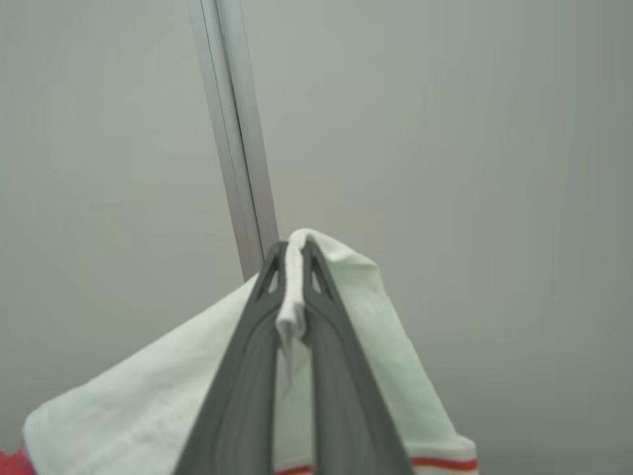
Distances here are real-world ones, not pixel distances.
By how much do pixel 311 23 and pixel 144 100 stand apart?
0.858ft

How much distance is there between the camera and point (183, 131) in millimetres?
459

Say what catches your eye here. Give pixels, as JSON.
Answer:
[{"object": "white sleeve", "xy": [176, 396]}]

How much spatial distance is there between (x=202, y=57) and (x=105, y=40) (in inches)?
5.90

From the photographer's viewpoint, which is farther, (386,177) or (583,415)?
(583,415)

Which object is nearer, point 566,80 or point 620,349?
point 566,80

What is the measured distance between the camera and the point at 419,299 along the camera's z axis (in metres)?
0.492

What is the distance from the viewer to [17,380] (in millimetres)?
621

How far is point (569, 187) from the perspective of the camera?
430 mm

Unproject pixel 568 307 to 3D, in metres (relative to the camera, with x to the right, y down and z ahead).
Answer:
(0.362, 0.100, 0.473)

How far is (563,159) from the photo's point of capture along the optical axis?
1.383 ft

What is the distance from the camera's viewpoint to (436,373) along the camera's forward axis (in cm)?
52.2

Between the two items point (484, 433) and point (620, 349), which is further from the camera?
point (484, 433)

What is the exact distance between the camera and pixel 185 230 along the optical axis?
49.7 centimetres

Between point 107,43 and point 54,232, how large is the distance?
1.051 feet

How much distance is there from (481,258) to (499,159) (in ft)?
0.452

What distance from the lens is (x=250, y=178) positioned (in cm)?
47.0

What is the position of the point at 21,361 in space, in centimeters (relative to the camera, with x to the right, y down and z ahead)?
(-60.0, 25.3, 60.5)
